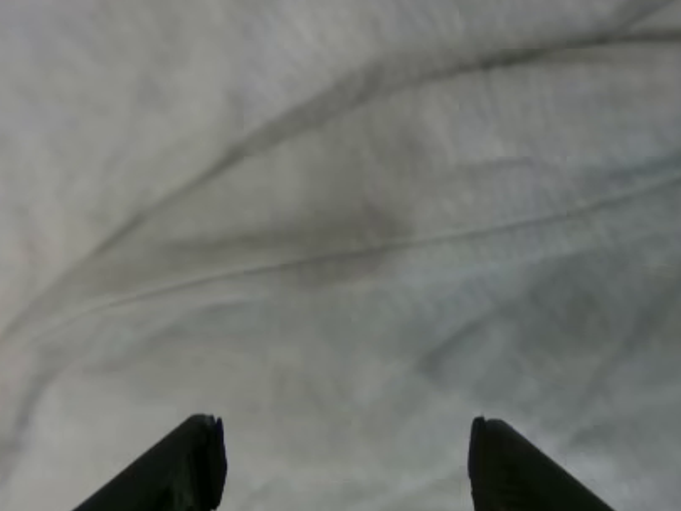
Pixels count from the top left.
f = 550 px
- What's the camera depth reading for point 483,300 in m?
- Point 483,300 sits about 0.111m away.
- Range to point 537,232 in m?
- Somewhere near 0.103m.
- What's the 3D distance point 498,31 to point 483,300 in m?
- approx 0.051m
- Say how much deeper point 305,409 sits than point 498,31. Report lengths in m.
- Point 305,409 sits 0.040m further back.
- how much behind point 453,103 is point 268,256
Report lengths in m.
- I'd say 0.025m.
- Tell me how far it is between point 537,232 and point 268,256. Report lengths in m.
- approx 0.059m
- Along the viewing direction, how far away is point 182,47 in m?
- The depth is 0.121m.
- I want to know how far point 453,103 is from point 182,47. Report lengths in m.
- About 0.062m apart.
